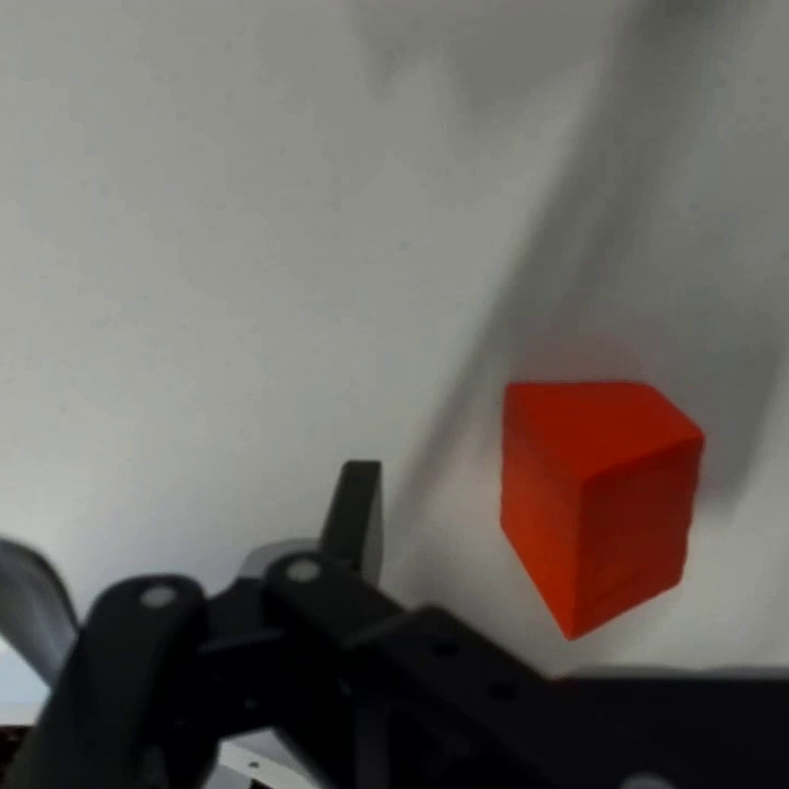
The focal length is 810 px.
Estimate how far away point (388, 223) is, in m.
0.165
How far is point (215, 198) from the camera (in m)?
0.162
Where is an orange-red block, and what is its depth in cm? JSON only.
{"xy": [601, 444], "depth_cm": 15.7}
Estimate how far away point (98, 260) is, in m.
0.167
